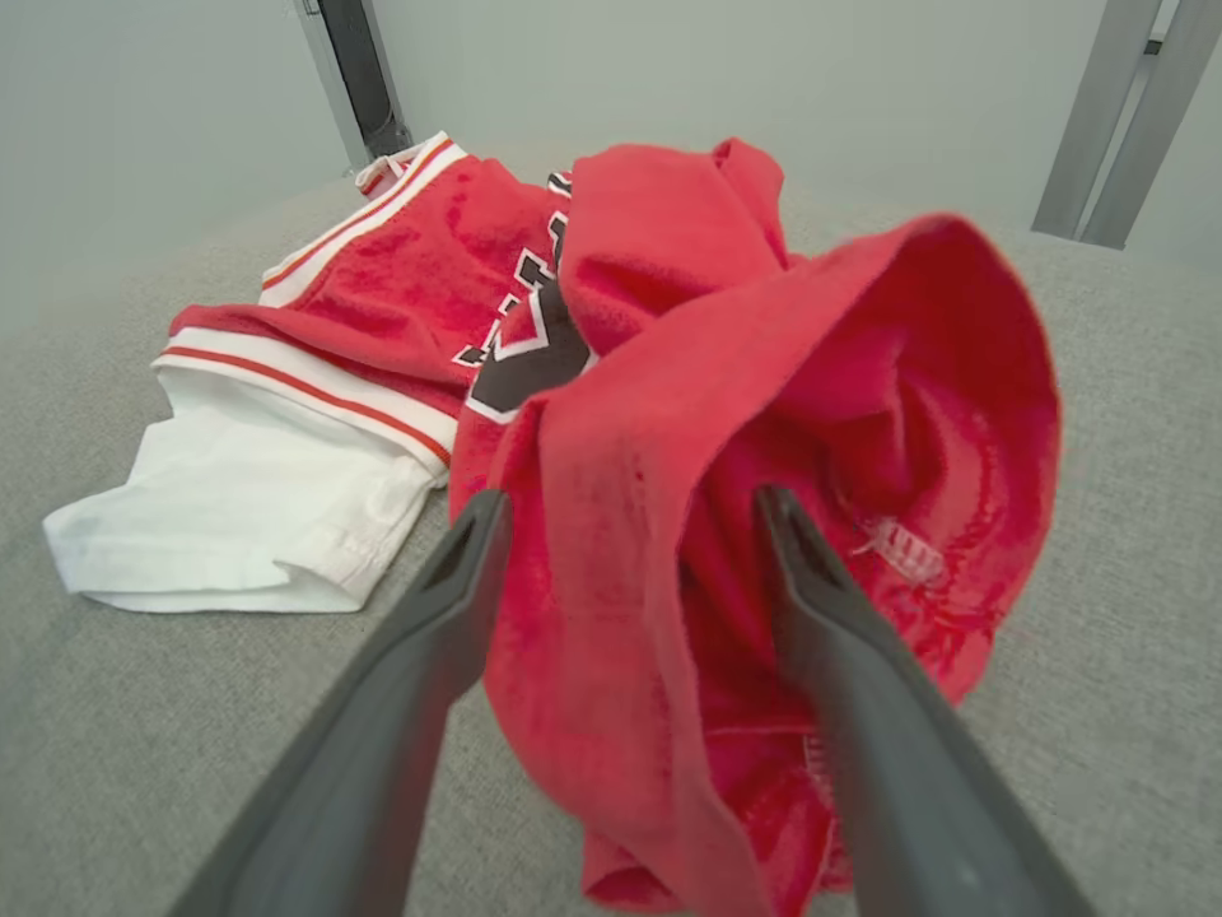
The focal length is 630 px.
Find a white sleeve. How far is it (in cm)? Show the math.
Pixel: (260, 513)
Edge pixels: (199, 609), (282, 399)
Size in pixels = √((282 - 199)² + (609 - 399)²) = 226 px
True size ≈ 7.6 cm
Distance = focal length × true size / size in pixels = 630 × 7.6 / 226 = 21.2 cm
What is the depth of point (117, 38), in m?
0.64
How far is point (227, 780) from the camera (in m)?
0.16
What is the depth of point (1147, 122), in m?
0.48
